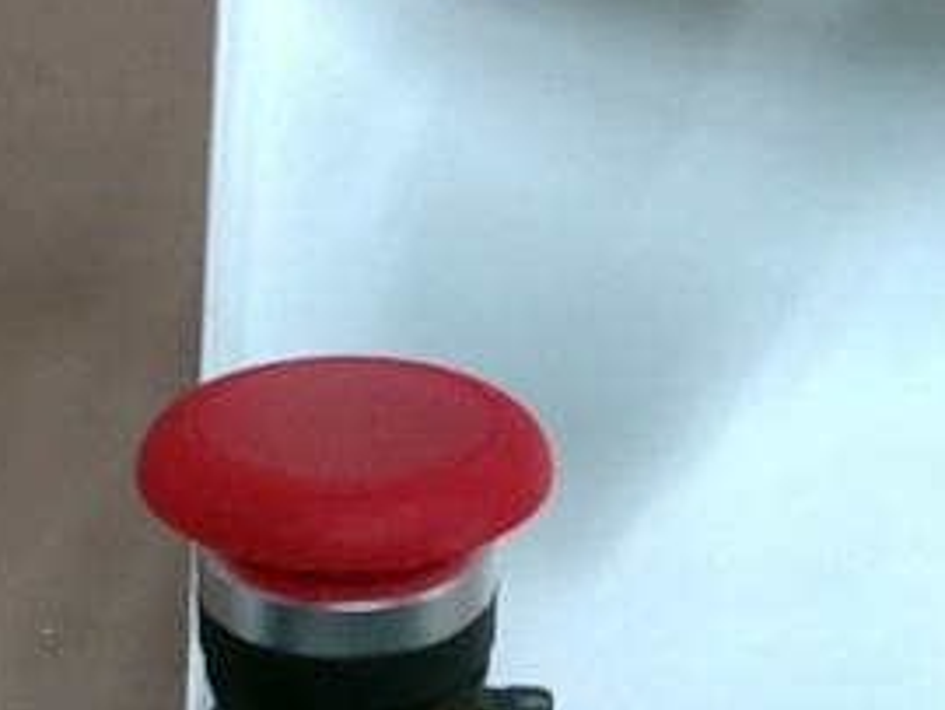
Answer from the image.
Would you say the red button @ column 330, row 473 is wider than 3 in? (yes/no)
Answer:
no
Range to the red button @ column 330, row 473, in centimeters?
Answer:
12.6
